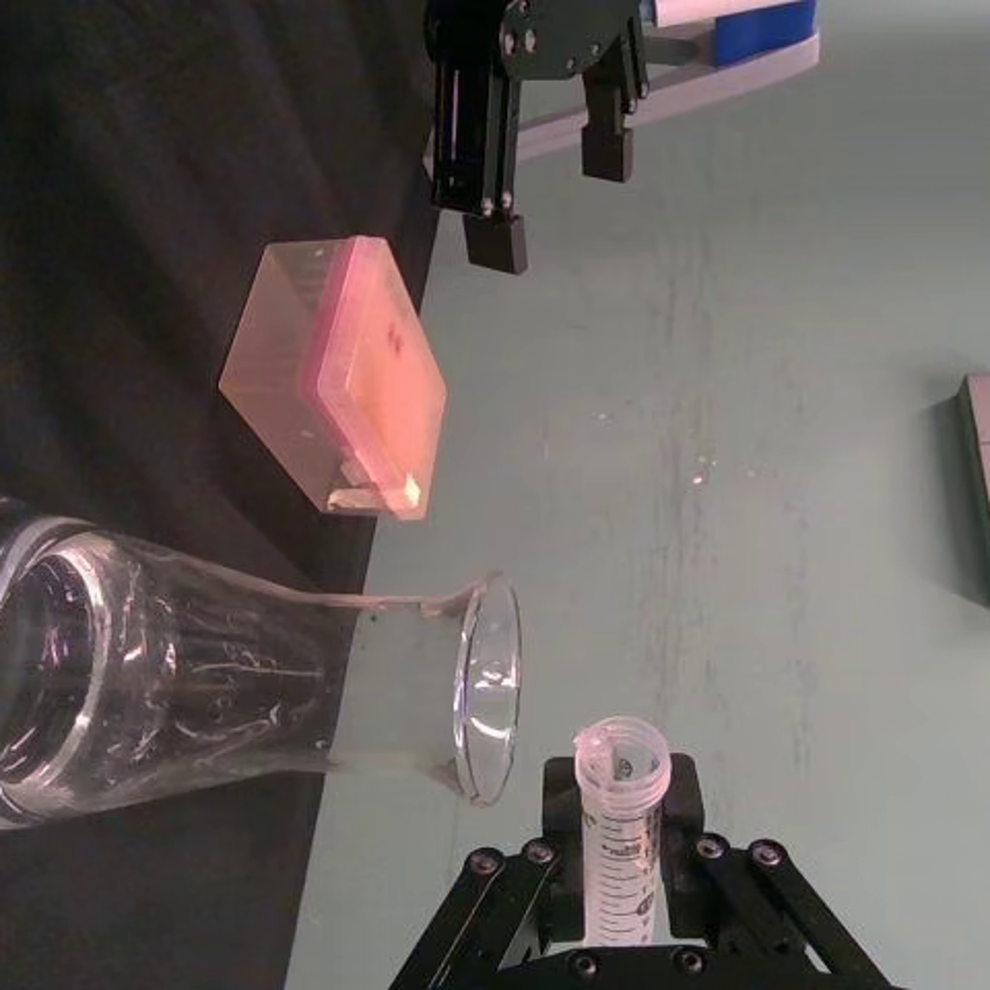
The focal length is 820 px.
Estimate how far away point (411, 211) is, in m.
0.524
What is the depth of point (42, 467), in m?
0.239
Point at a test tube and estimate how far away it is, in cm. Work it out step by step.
Pixel: (621, 823)
Opposite edges: (582, 830), (661, 830)
Span in the image = 661 - 582 = 79 px
Actual span ≈ 1.4 cm
Distance from the camera = focal length × actual span / span in the image = 820 × 1.4 / 79 = 14.5 cm
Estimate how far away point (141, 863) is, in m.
0.287
